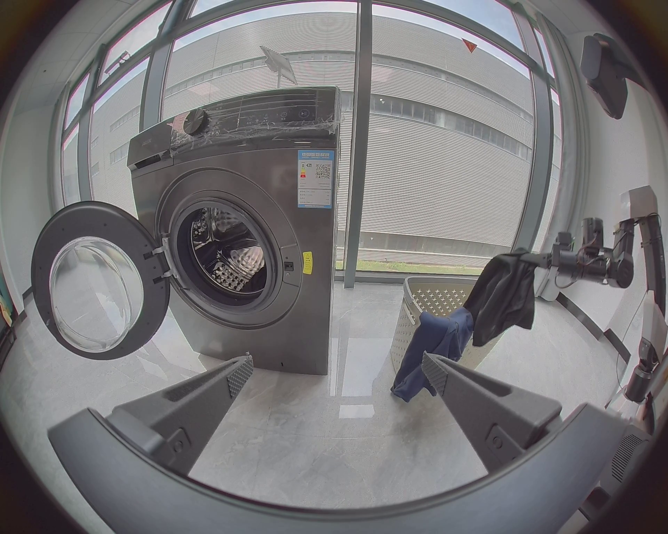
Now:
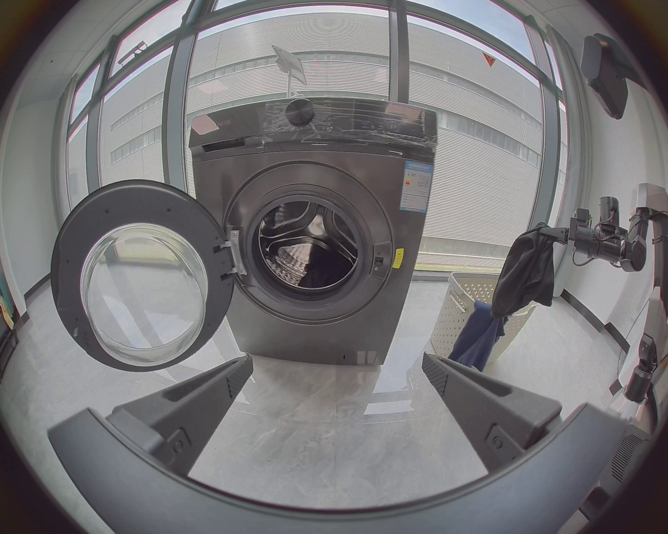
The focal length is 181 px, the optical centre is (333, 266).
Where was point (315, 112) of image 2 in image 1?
[208, 119]
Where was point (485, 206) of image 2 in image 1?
[467, 203]
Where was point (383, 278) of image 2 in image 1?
[298, 284]
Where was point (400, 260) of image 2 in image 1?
[310, 265]
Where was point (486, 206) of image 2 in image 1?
[469, 203]
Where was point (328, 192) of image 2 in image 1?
[228, 196]
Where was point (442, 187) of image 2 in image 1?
[417, 183]
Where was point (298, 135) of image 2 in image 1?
[195, 144]
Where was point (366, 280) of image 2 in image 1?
[280, 286]
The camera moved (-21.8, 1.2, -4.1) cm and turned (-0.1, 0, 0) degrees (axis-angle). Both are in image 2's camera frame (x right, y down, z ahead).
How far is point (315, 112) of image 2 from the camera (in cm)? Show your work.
Match in image 1: (208, 119)
Lens distortion: too large to triangulate
Depth ≈ 29.7 cm
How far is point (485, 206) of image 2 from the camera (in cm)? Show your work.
Match in image 1: (467, 203)
Lens distortion: too large to triangulate
Depth ≈ 109.9 cm
